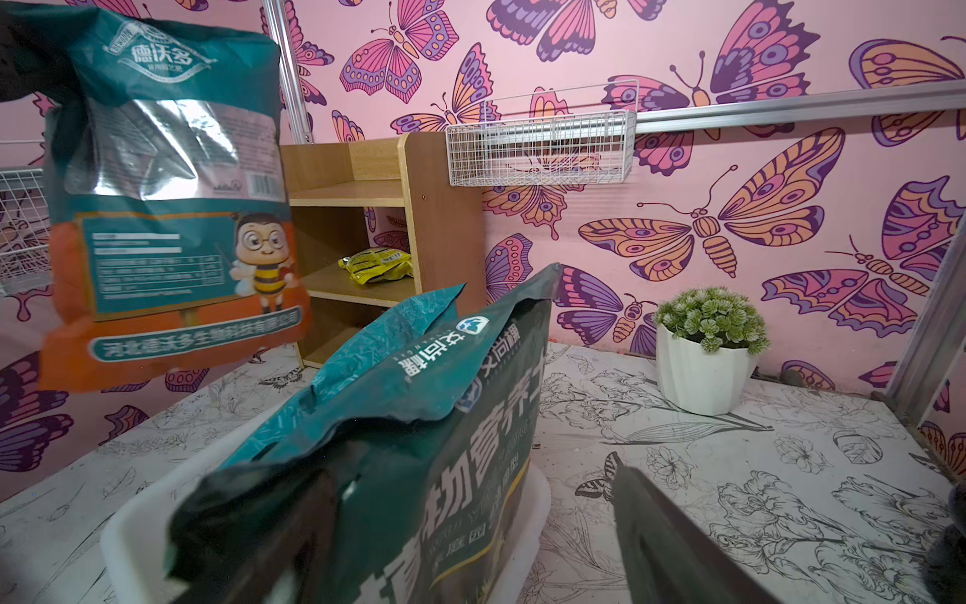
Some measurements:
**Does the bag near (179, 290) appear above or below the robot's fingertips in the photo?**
above

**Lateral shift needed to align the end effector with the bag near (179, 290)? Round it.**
left by 20 cm

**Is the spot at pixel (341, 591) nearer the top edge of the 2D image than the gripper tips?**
no

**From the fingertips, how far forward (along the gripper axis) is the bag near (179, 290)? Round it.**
approx. 15 cm

